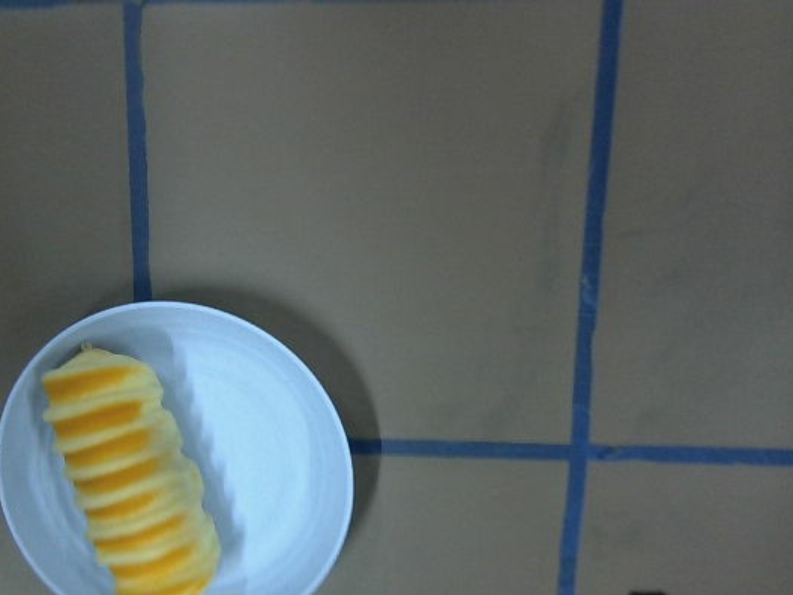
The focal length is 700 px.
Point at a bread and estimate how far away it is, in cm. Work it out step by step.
Pixel: (153, 537)
Edge pixels: (77, 496), (184, 457)
Span in the image = √((184 − 77)² + (496 − 457)²) = 114 px
Actual span ≈ 5.9 cm
Distance from the camera = focal length × actual span / span in the image = 700 × 5.9 / 114 = 36.2 cm
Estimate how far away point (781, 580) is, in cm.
39.9
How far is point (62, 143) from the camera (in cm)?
38.1
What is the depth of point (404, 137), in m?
0.367
